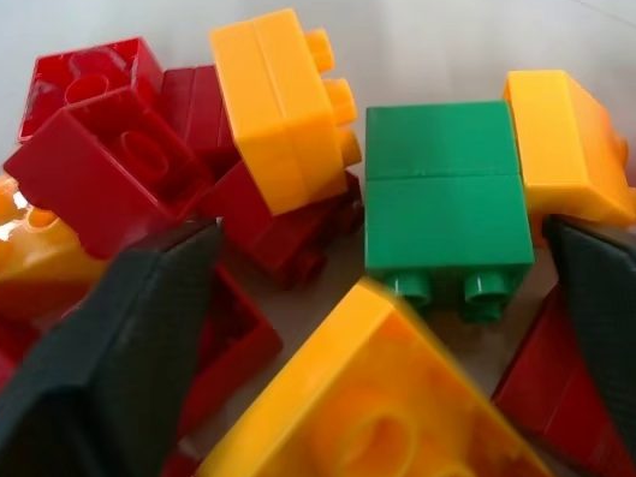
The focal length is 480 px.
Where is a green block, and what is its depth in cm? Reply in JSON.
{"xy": [447, 195], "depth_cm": 9.5}
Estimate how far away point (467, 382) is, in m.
0.080
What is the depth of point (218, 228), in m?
0.097
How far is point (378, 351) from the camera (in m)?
0.074
